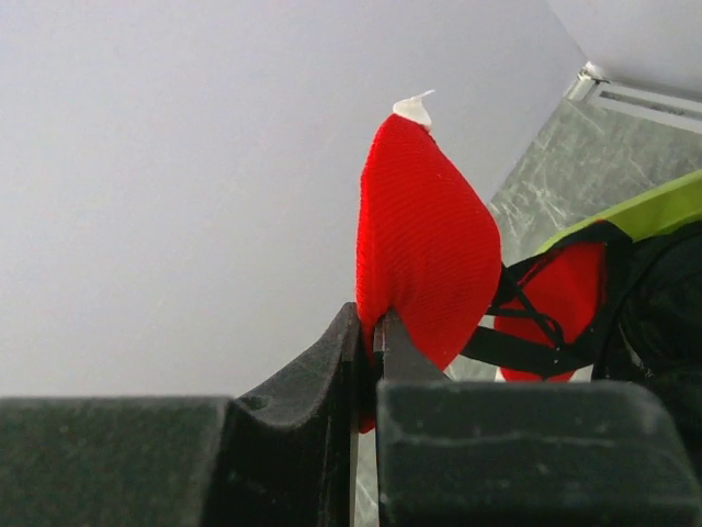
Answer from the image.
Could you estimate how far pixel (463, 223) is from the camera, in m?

0.154 meters.

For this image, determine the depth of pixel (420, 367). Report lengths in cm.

9.4 centimeters.

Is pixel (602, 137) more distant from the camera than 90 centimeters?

No.

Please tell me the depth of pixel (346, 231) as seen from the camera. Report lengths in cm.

56.5 centimeters.

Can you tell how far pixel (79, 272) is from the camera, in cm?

47.6 centimeters.

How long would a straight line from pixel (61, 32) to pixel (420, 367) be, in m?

0.430 meters.

